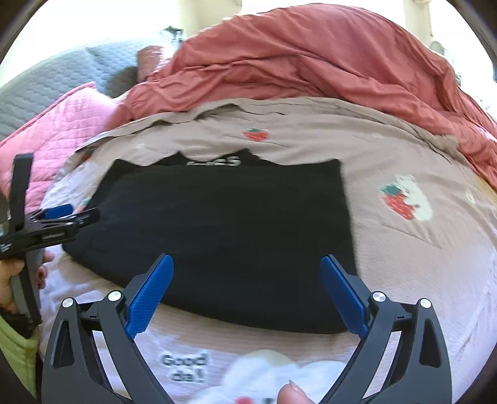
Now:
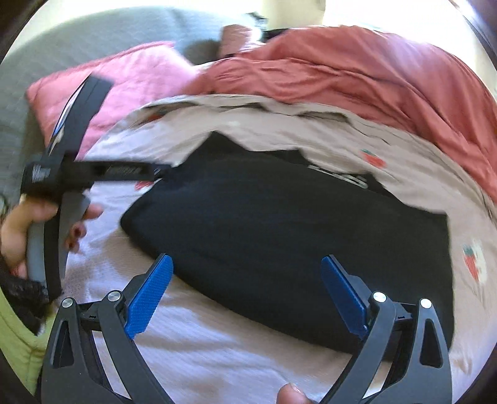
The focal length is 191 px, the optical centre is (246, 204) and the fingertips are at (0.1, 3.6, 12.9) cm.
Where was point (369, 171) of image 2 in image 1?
[247, 148]
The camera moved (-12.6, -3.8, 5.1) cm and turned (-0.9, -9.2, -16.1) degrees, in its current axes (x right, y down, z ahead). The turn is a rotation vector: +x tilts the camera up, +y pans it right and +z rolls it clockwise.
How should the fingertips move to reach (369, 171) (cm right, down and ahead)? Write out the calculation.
Same point in image 1: (247, 148)
Lens distortion: too large to triangulate
Depth ≈ 26.4 cm
Right of the camera ≈ 20.3 cm
Down from the camera ≈ -5.4 cm
Offset = (right, down, depth) - fingertips = (20.3, -5.4, 26.4) - (0.1, 3.6, 12.9) = (20.2, -9.0, 13.5) cm
Between the fingers? no
